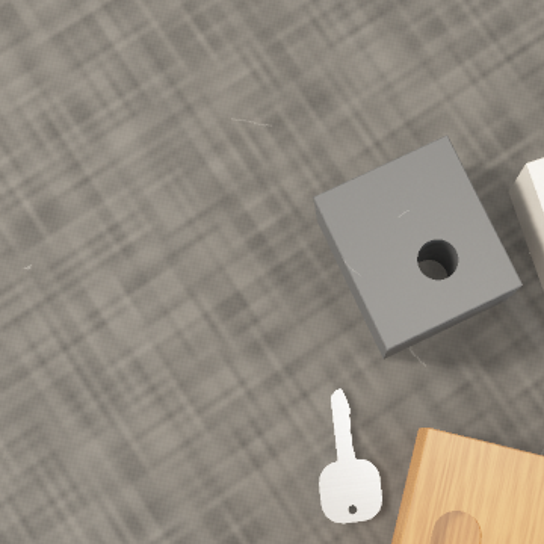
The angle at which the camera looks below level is 80°.
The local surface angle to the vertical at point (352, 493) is 90°.
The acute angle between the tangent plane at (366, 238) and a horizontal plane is 0°.
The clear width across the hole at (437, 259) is 0.7 inches.
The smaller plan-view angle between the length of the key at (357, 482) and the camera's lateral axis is 84°.
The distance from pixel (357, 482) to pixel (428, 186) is 5.3 inches.
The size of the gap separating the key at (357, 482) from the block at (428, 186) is 0.9 inches.
